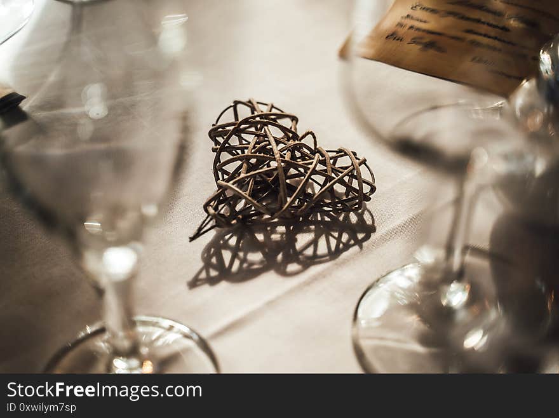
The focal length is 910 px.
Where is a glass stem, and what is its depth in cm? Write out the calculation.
Pixel: (460, 229)
Opposite edges: (451, 281), (468, 176)
Apparent size = sqrt((468 - 451)**2 + (281 - 176)**2) = 106 px
Real size ~ 4.1 cm
Distance from the camera = focal length * real size / apparent size = 910 * 4.1 / 106 = 35.2 cm
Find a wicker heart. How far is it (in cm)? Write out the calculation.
Pixel: (277, 170)
Opposite edges: (214, 159), (375, 188)
Apparent size = sqrt((375 - 214)**2 + (188 - 159)**2) = 164 px
Real size ~ 6.4 cm
Distance from the camera = focal length * real size / apparent size = 910 * 6.4 / 164 = 35.5 cm
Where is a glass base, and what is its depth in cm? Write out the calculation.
Pixel: (440, 321)
Opposite edges: (354, 325), (547, 317)
Apparent size = sqrt((547 - 354)**2 + (325 - 317)**2) = 193 px
Real size ~ 6.8 cm
Distance from the camera = focal length * real size / apparent size = 910 * 6.8 / 193 = 32.1 cm
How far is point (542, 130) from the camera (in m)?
0.38
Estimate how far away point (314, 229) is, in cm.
35.1
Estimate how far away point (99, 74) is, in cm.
43.3
